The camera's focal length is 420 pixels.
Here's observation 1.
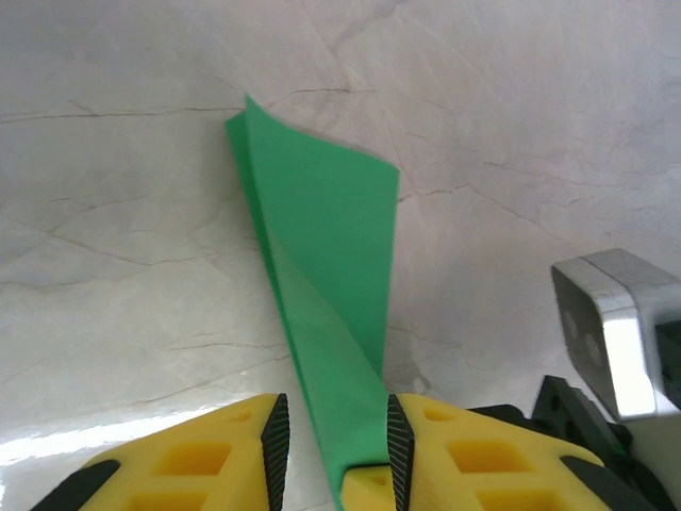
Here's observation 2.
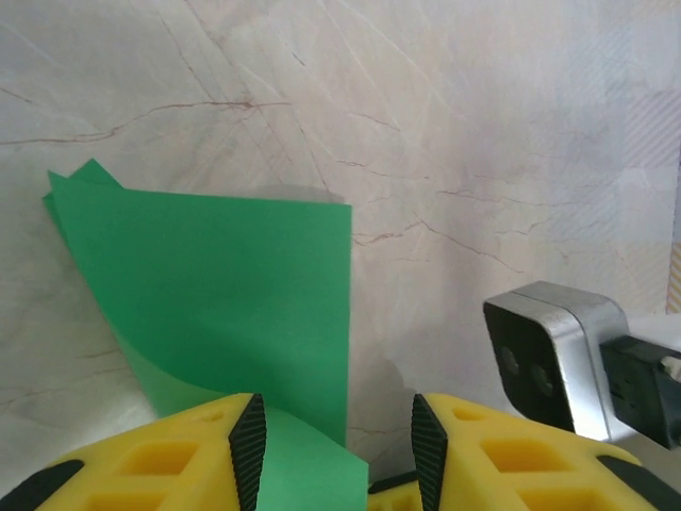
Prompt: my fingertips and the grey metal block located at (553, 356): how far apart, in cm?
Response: 6 centimeters

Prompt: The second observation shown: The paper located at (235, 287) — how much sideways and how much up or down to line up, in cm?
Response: Left: 3 centimeters, up: 1 centimeter

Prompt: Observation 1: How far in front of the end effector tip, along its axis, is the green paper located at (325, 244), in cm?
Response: 9 centimeters

